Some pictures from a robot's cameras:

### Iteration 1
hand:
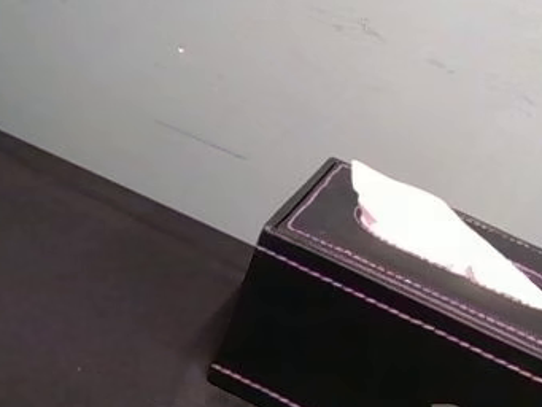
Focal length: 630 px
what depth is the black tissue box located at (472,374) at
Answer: 10.5 in.

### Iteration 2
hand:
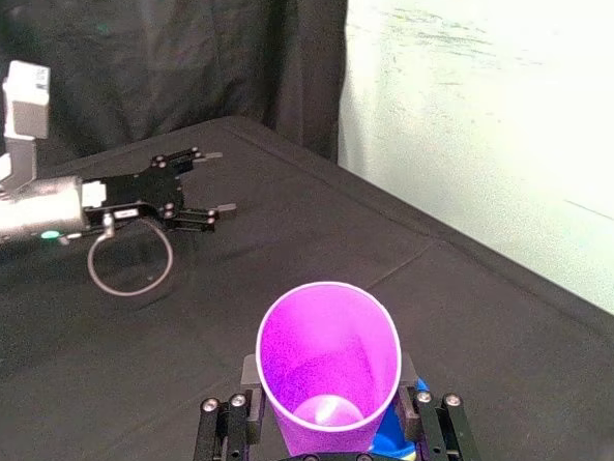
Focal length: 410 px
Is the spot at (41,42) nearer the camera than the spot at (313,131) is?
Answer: Yes.
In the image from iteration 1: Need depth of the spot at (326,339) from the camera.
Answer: 11.2 in.
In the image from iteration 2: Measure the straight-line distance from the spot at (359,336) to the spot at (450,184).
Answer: 29.1 in.
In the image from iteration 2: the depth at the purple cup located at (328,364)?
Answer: 7.8 in.
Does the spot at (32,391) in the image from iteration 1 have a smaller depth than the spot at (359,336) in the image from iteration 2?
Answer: No.
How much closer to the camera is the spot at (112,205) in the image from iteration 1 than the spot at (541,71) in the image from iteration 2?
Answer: 7.5 in.
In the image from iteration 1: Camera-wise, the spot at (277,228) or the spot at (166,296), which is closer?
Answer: The spot at (277,228).
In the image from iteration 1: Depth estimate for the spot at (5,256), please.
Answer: 13.9 in.
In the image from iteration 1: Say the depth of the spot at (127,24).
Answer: 27.9 in.
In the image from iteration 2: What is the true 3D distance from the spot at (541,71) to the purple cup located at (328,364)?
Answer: 25.0 in.
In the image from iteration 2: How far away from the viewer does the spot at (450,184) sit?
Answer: 33.6 in.
